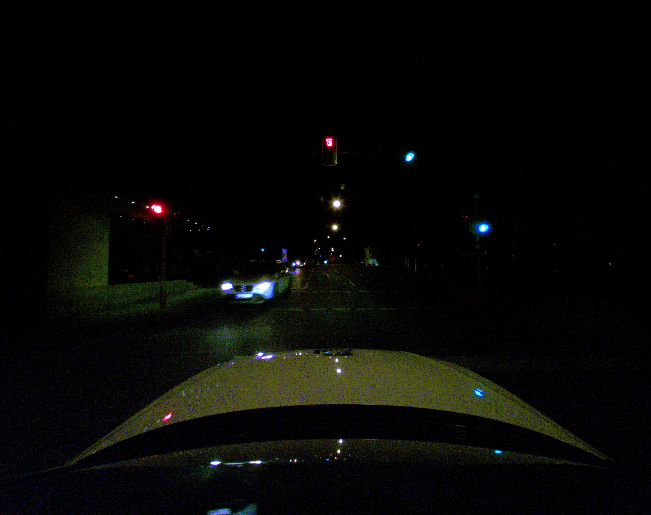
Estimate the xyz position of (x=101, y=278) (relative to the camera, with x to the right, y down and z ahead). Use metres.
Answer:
(-6.68, 0.65, 7.11)

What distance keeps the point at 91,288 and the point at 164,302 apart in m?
1.77

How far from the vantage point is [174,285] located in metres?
10.4

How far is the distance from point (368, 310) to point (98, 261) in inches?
313

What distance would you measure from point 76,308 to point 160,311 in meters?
1.87

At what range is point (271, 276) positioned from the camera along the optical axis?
28.6ft

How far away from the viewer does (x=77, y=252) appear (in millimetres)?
6459

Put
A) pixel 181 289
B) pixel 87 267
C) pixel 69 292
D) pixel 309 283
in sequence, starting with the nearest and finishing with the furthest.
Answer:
pixel 69 292 → pixel 87 267 → pixel 181 289 → pixel 309 283

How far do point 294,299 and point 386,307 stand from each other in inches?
135

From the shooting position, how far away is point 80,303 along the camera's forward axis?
21.4 feet

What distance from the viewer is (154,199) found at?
30.3 ft

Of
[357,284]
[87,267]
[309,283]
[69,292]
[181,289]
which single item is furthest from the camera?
[309,283]

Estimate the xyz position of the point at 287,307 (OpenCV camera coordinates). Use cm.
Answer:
(-135, 159, 771)

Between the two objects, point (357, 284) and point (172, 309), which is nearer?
point (172, 309)

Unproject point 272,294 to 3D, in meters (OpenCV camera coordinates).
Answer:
(-1.97, 1.29, 8.33)

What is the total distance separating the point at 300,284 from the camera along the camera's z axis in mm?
14948

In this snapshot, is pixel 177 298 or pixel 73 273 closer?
pixel 73 273

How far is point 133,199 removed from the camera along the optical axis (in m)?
6.82

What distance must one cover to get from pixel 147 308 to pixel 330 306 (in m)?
5.54

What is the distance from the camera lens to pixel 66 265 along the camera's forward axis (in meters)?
6.18

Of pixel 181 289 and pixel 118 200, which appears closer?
pixel 118 200

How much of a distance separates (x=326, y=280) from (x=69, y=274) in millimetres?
12612

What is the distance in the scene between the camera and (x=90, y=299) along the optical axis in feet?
22.2
